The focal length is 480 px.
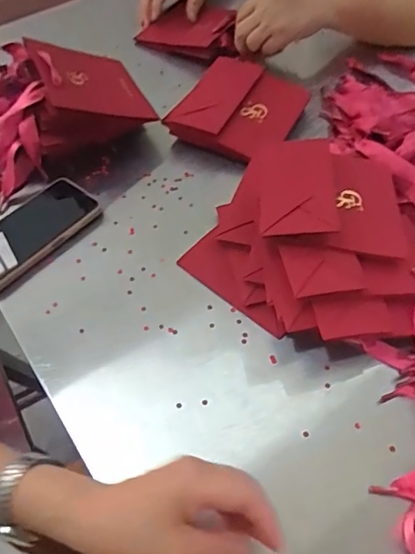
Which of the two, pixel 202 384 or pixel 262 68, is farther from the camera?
pixel 262 68

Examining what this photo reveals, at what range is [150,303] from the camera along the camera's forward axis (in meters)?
0.495

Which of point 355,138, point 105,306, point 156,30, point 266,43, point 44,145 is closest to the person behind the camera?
point 105,306

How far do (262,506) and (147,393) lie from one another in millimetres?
177

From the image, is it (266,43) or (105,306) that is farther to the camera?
(266,43)

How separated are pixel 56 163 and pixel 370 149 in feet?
1.246

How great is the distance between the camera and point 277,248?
455 millimetres

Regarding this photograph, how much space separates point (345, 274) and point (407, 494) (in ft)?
0.624

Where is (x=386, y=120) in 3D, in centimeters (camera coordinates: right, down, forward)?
(22.1, -19.3, 63.2)

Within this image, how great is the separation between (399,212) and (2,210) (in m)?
0.461

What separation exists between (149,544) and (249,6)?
0.677 metres

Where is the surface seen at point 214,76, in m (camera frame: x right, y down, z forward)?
(0.007, -0.256, 0.638)

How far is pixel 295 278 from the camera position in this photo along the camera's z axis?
0.438 m

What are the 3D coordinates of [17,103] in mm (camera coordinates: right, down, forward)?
(-224, -202, 561)

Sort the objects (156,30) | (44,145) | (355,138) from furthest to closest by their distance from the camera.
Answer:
(156,30) → (355,138) → (44,145)

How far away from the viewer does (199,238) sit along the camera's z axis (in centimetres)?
54.6

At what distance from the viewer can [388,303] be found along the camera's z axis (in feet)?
1.493

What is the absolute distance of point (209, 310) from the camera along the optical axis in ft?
1.606

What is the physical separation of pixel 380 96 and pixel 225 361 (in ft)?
1.361

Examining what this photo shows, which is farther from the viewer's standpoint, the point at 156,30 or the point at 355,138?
the point at 156,30

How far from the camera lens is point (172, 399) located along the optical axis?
43.5 cm

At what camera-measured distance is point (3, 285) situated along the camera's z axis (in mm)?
495

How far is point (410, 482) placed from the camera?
38.6 cm
